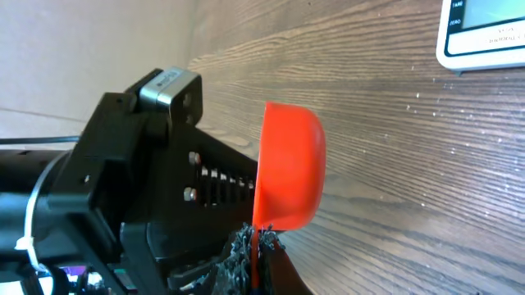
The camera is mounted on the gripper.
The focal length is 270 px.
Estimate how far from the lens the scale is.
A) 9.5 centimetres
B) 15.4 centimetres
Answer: B)
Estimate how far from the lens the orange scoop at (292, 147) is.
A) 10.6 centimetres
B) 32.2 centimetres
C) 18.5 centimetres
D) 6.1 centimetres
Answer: A)
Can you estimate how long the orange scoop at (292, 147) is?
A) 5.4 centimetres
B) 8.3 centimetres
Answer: A)
